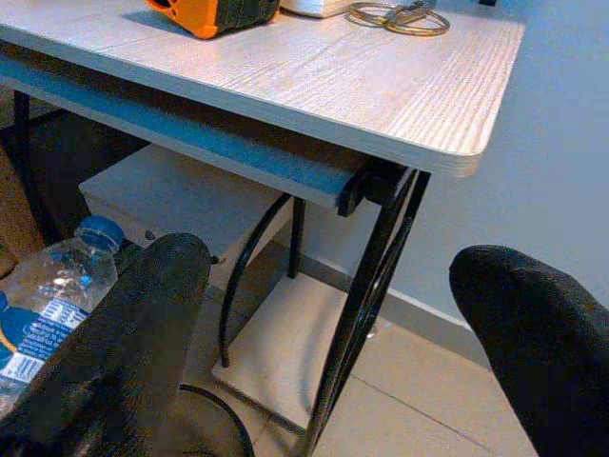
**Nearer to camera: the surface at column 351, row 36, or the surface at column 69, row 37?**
The surface at column 69, row 37

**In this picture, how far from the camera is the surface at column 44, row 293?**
213mm

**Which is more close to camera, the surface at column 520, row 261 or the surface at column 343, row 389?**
The surface at column 520, row 261

